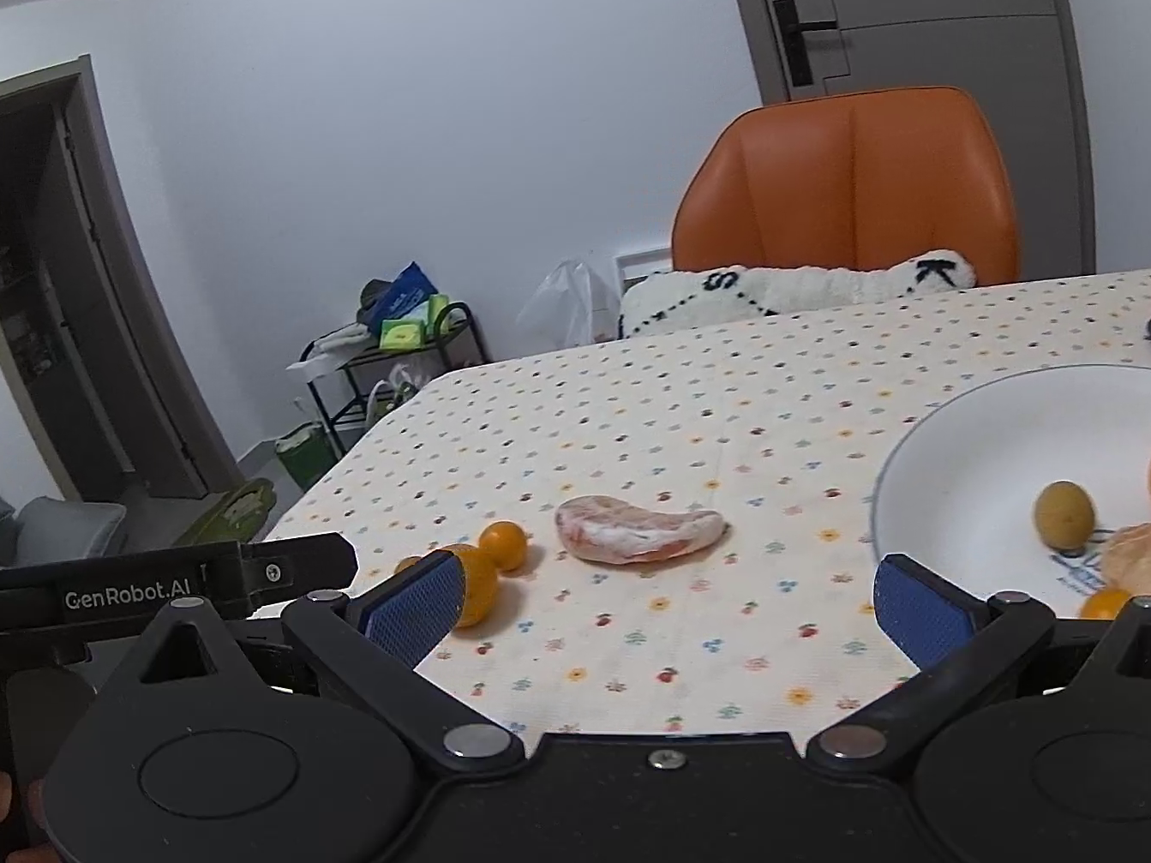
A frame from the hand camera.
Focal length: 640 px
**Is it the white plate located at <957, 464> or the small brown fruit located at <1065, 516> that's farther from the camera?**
The white plate.

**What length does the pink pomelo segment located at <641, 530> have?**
79 millimeters.

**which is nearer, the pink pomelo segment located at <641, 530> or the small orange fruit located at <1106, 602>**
The small orange fruit.

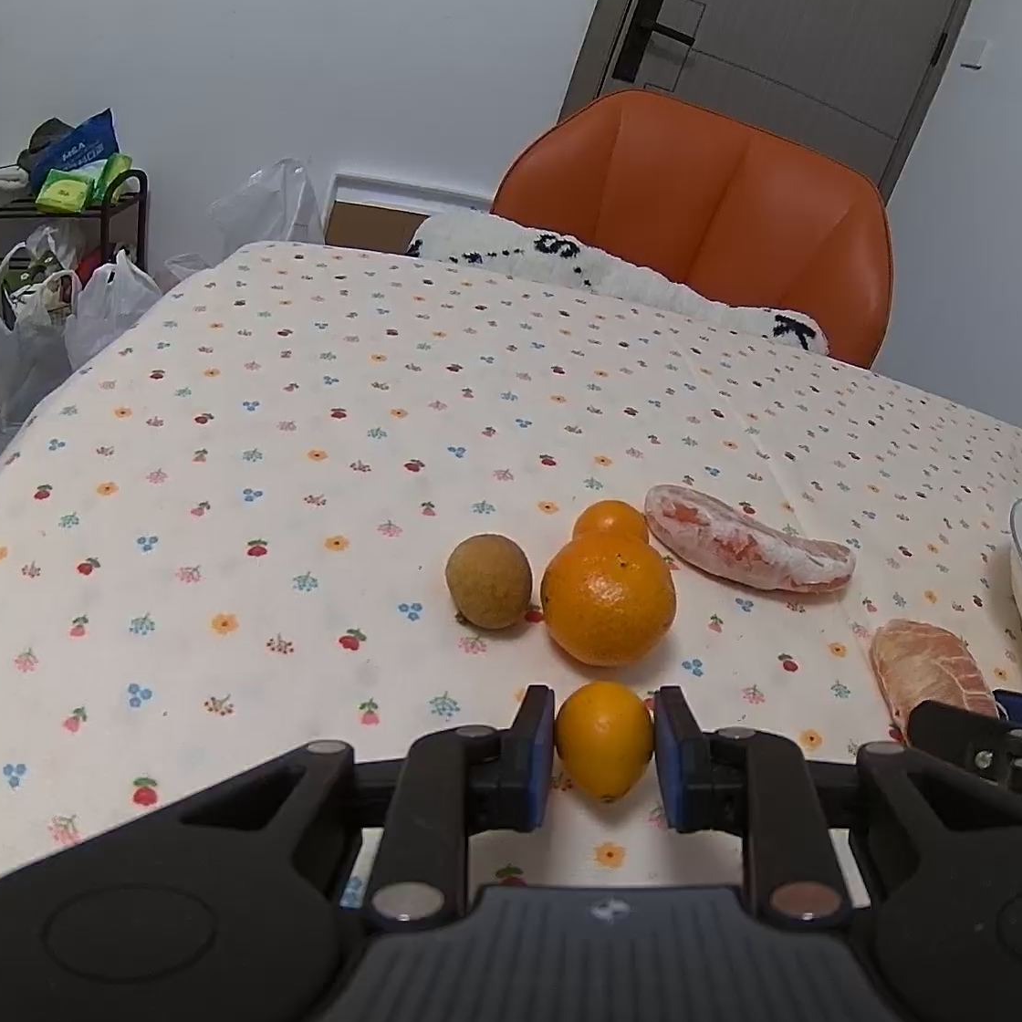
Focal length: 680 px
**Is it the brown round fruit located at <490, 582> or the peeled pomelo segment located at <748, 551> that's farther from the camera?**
The peeled pomelo segment.

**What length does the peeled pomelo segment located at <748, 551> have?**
84 millimeters.

